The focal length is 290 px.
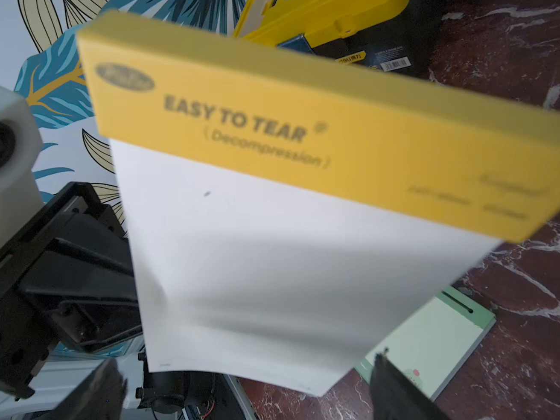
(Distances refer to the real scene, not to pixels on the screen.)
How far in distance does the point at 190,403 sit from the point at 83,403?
1.615 feet

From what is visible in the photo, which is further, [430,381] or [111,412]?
[430,381]

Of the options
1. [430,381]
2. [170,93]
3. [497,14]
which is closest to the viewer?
[170,93]

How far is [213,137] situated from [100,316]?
14.1cm

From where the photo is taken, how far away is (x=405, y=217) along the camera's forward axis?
0.212ft

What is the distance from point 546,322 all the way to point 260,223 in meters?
0.367

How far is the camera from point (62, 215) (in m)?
0.146

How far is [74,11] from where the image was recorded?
1.479 ft

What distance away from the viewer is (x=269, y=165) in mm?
58

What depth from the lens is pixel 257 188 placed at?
6.3 centimetres

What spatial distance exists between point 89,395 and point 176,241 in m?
0.044

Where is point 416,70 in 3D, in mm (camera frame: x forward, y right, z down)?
(489, 211, -206)

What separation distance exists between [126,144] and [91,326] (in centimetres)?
13.5

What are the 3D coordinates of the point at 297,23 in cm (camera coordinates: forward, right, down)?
(46.9, 2.4, -28.0)

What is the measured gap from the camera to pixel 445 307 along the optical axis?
35.0 centimetres

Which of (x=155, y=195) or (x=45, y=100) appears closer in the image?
(x=155, y=195)

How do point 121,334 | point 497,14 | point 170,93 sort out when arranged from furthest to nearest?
point 497,14, point 121,334, point 170,93

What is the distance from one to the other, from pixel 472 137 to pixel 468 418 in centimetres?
37.3

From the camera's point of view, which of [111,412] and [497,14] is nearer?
[111,412]

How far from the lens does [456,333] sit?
1.105ft

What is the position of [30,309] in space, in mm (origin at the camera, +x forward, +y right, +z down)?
(123, -119, 44)

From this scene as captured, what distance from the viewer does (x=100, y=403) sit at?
7.6 centimetres

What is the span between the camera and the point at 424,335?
0.353 meters
